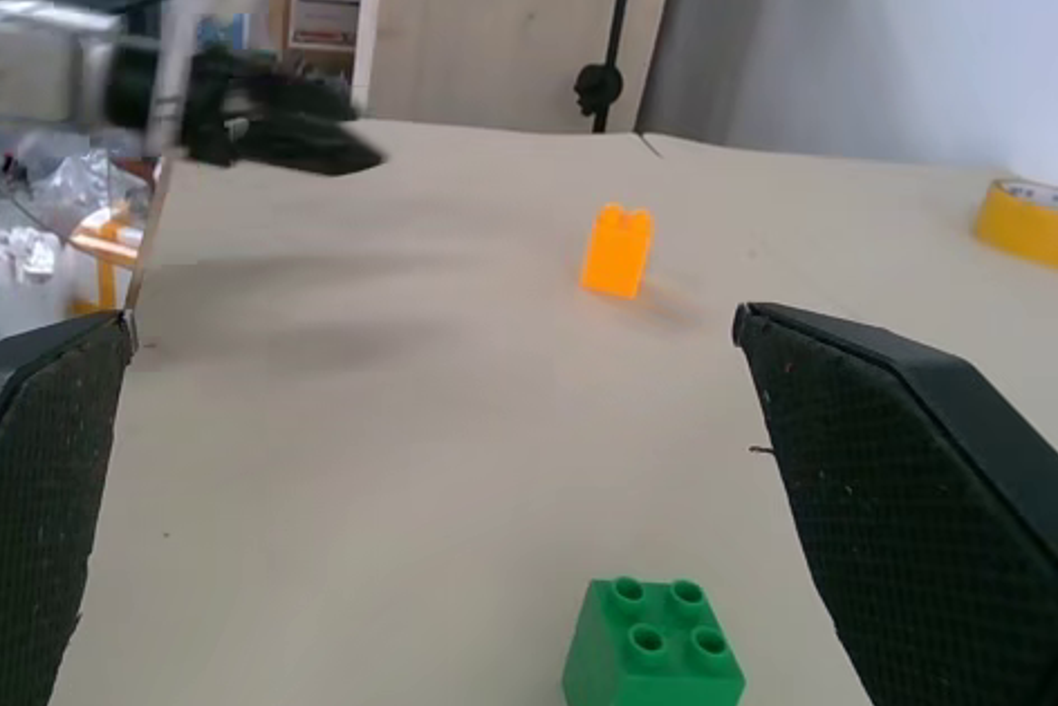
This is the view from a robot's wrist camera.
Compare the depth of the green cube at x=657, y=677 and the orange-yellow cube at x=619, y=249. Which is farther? The orange-yellow cube
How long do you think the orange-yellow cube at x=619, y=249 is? ~0.052 m
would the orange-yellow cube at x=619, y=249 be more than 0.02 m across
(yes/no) Yes
